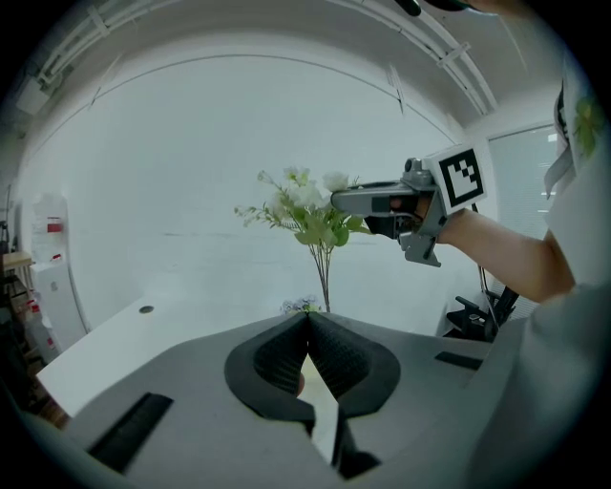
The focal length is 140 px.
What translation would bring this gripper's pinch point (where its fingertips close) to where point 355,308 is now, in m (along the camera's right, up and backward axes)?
(0.270, -0.314, -0.646)

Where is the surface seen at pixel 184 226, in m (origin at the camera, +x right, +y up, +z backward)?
(-0.539, 0.074, -0.525)

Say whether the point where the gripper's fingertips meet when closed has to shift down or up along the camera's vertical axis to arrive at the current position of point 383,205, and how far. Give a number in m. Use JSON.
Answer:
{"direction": "up", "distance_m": 0.099}

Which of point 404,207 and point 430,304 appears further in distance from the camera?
point 430,304

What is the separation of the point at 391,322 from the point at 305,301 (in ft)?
2.284

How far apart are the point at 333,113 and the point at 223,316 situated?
1.238 meters

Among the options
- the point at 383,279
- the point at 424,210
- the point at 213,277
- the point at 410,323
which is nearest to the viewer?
the point at 424,210

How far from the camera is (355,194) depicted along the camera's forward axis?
171 millimetres

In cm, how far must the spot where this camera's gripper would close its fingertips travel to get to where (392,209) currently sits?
14.6

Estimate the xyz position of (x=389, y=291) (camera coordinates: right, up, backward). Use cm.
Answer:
(52.1, -30.6, -81.5)

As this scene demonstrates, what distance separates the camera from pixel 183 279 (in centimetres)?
54.0

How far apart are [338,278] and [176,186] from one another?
90.0 centimetres

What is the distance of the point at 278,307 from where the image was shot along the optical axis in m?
0.646

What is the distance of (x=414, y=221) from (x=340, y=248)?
1.767 ft

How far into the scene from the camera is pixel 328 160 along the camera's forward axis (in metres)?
0.664

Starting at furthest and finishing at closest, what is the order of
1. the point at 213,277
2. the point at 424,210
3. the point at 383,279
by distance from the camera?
1. the point at 383,279
2. the point at 213,277
3. the point at 424,210

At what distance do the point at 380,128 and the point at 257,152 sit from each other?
32.49 inches

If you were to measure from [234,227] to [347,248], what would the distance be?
54.5 cm

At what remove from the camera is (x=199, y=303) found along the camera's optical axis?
563mm

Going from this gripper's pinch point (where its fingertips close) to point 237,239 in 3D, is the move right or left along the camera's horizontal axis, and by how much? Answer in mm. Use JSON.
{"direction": "left", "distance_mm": 306}

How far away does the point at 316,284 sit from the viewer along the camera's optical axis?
26.97 inches

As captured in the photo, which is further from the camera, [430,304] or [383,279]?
[430,304]

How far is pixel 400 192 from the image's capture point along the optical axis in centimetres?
14.8

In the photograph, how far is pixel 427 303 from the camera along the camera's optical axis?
3.153ft

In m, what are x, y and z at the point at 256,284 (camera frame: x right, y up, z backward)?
(-0.227, -0.184, -0.619)

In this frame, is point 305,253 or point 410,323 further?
point 410,323

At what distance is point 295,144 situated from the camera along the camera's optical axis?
61.6 centimetres
